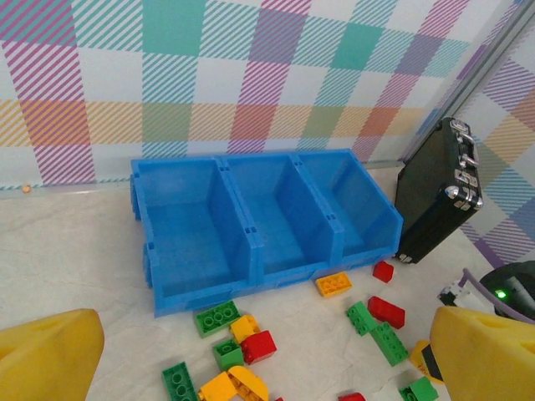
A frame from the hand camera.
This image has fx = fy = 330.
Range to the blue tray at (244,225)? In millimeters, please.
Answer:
Approximately 506 mm.
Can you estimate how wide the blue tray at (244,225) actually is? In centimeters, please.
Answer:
Approximately 24.9 cm.
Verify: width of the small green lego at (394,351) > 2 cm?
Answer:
Yes.
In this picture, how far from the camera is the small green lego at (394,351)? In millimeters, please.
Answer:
Approximately 537 mm.
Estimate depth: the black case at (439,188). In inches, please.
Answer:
Approximately 23.1 in.
